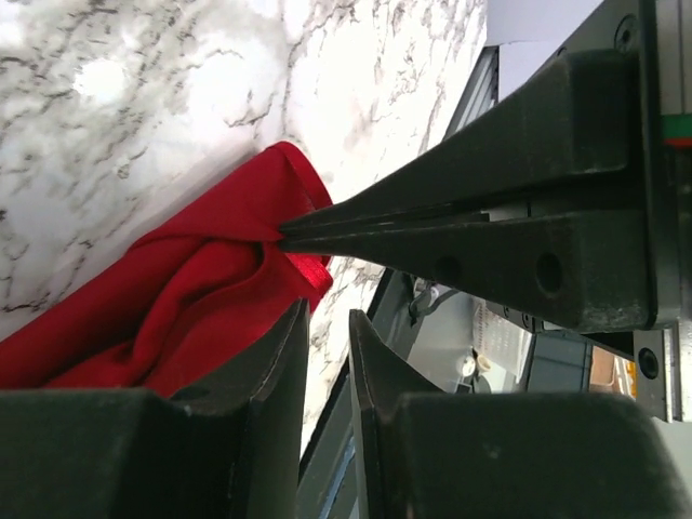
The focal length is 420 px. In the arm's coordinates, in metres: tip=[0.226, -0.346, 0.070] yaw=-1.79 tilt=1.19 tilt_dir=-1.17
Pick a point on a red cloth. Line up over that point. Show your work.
Red cloth: pixel (208, 281)
Going straight down, the gripper lands at: (241, 299)
Error right in the image: about -0.015 m
Error up in the image: about 0.012 m
Image right, in the arm's axes = (cos(yaw), sin(yaw)) = (cos(-1.79), sin(-1.79)) = (-0.217, -0.976)
Image up, in the arm's axes = (-sin(yaw), cos(yaw)) = (0.976, -0.217)
Move = error right * image right + error up * image up = -0.015 * (-0.217, -0.976) + 0.012 * (0.976, -0.217) = (0.015, 0.012) m
Target = tip + move = (0.226, -0.346) + (0.015, 0.012) = (0.241, -0.334) m
Length of the move = sqrt(0.015^2 + 0.012^2) = 0.019 m
Already lined up (within 0.02 m)? 0.019 < 0.02, so yes
